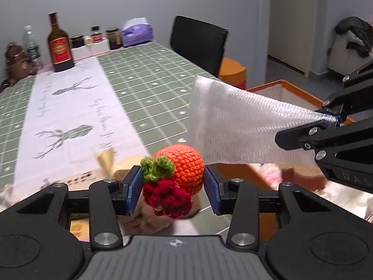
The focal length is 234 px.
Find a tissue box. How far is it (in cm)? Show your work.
Pixel: (137, 33)
Endpoints: (121, 35), (152, 28)
Apparent size = √((152 − 121)² + (35 − 28)²) = 32 px
Physical size ≈ 15.4 cm
Distance = focal length × physical size ÷ apparent size = 234 × 15.4 ÷ 32 = 112.6 cm
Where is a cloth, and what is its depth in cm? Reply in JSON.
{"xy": [234, 125], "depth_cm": 20.0}
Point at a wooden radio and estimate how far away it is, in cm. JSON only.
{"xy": [87, 177], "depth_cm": 30.7}
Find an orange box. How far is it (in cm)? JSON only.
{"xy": [299, 94], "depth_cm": 39.4}
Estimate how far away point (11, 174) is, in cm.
40.6
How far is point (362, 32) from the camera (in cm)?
177.8
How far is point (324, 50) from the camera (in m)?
2.077
